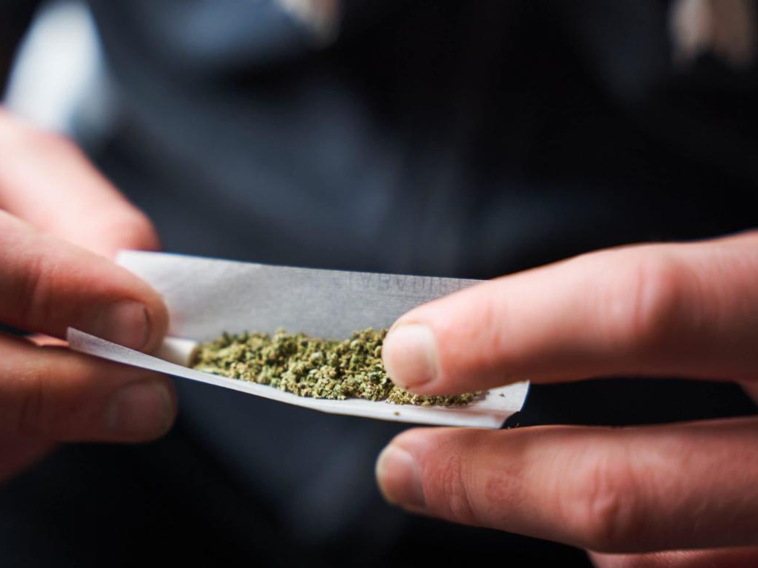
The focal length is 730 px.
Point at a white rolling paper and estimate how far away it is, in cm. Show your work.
Location: (289, 309)
Opposite edges: (71, 331), (525, 386)
Apparent size = √((525 - 71)² + (386 - 331)²) = 457 px
True size ≈ 7.6 cm
Distance from the camera = focal length × true size / apparent size = 730 × 7.6 / 457 = 12.1 cm
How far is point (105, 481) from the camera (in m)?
0.159
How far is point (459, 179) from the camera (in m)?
0.158
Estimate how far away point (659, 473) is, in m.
0.090
